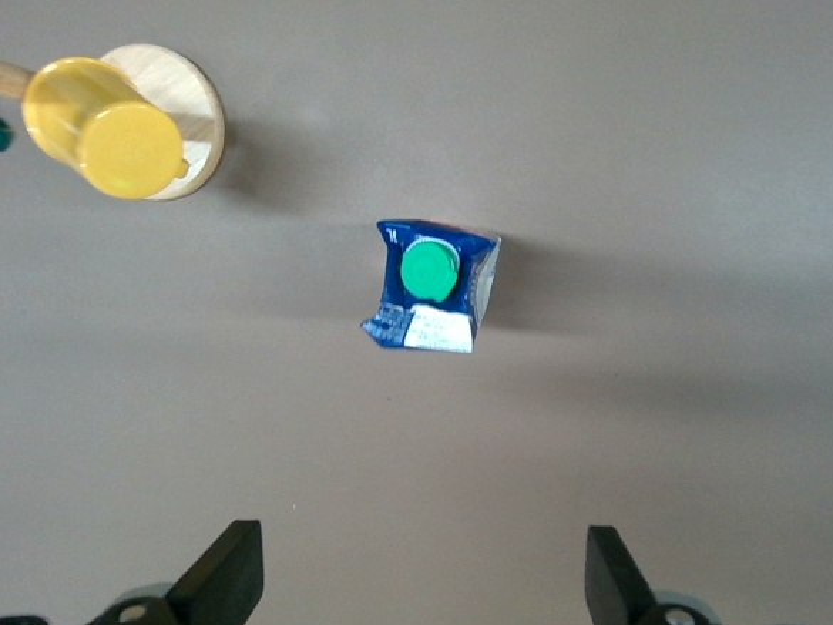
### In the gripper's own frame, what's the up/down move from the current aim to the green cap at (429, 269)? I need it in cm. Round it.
Up 9 cm

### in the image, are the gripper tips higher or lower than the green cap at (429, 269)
Lower

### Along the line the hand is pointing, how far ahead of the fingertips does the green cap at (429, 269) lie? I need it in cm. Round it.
15 cm

